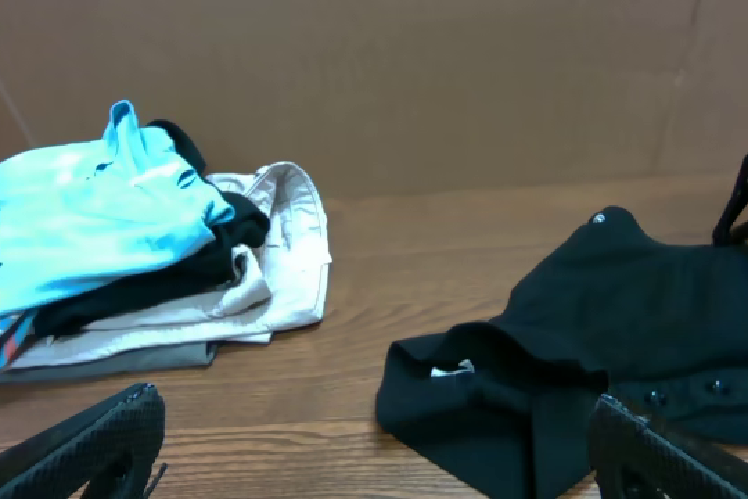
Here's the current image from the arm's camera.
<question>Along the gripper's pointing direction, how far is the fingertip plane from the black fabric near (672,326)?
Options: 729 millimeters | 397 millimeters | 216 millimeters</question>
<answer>216 millimeters</answer>
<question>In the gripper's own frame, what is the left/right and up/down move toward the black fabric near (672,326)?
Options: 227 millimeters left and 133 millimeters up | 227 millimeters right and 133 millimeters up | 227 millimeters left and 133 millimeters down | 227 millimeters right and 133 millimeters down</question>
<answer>227 millimeters right and 133 millimeters down</answer>
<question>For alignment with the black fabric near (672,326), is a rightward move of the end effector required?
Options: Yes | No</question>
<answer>Yes</answer>
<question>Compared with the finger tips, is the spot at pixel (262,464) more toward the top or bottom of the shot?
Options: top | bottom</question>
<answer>bottom</answer>
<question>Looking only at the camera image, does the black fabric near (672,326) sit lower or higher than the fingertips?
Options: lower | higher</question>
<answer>higher</answer>
